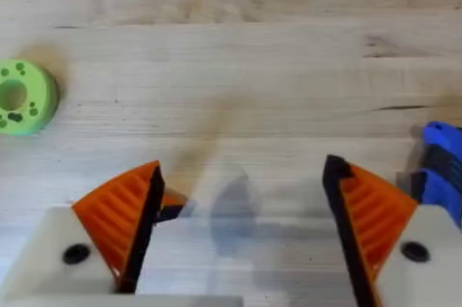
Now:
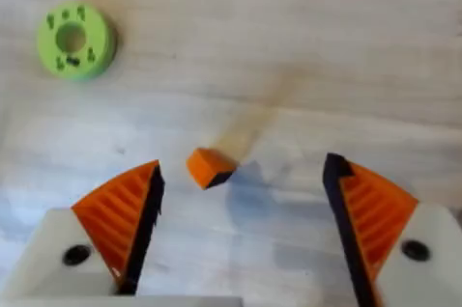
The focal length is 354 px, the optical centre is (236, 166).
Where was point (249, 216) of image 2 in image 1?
[205, 243]
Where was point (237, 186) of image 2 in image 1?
[189, 219]
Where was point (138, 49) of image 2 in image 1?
[80, 100]
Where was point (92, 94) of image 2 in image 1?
[37, 147]
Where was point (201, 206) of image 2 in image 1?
[157, 240]
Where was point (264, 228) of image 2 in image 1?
[220, 252]
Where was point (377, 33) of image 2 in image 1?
[296, 63]
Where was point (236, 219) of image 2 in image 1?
[193, 248]
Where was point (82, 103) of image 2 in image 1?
[28, 157]
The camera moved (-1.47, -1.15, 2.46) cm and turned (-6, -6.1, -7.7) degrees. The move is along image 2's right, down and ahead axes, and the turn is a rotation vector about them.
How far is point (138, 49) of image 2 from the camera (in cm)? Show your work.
Match in image 1: (80, 100)
Lens distortion: small
With the camera's turn undone = (80, 100) rotated by (6, 6.1, 7.7) degrees = (132, 46)
Shift in x = 132 - 138 = -6 px, too small to triangulate
Depth ≈ 41.2 cm
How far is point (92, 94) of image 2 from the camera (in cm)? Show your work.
Match in image 1: (37, 147)
Lens distortion: small
With the camera's turn undone = (37, 147) rotated by (6, 6.1, 7.7) degrees = (88, 88)
Shift in y = 88 - 94 = -6 px, too small to triangulate
Depth ≈ 41.6 cm
